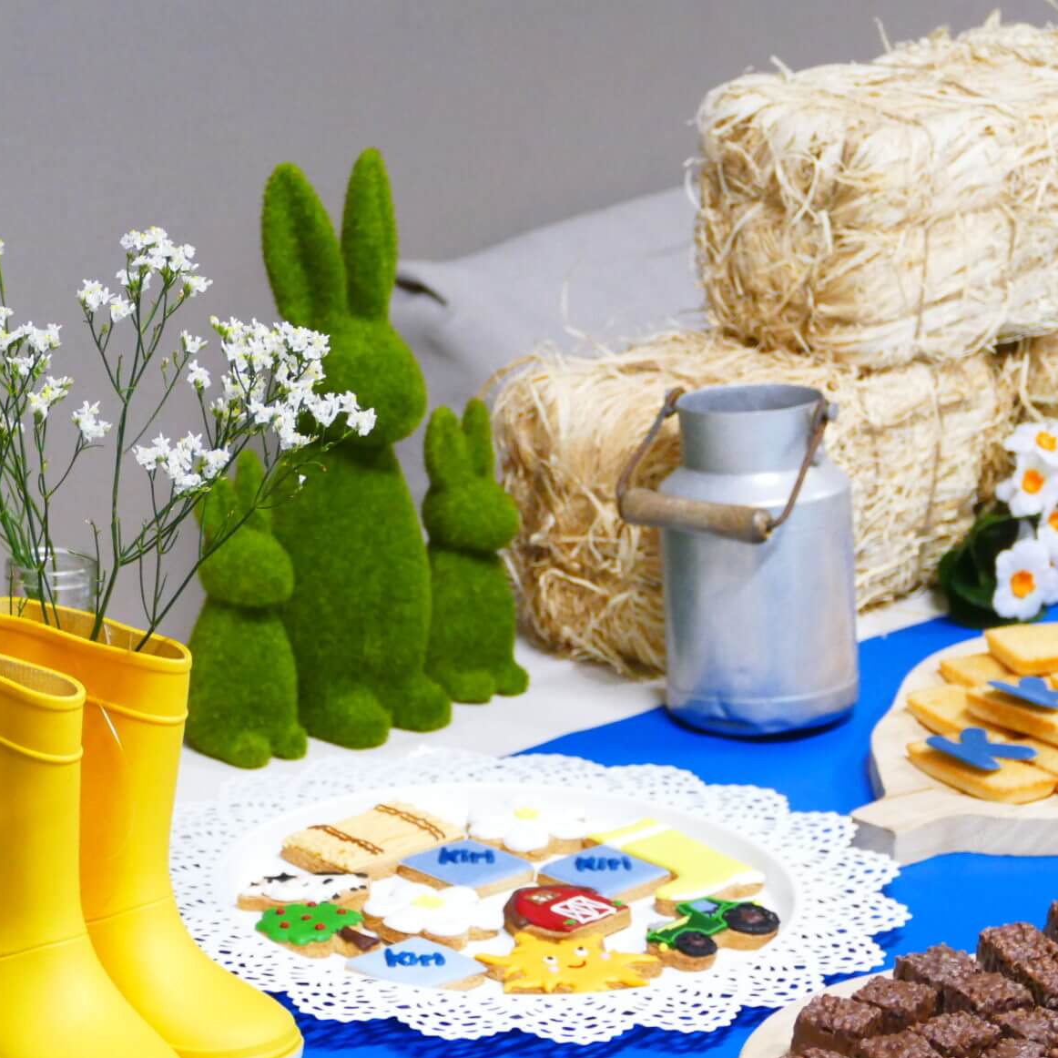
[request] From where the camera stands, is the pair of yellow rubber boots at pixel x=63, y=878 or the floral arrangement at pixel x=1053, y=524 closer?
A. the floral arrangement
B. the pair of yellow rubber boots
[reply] B
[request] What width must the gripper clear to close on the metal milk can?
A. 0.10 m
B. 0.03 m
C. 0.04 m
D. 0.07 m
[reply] A
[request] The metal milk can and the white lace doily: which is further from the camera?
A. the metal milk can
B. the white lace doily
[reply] A
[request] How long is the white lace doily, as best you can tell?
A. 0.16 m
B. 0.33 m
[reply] B
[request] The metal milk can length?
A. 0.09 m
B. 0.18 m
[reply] B
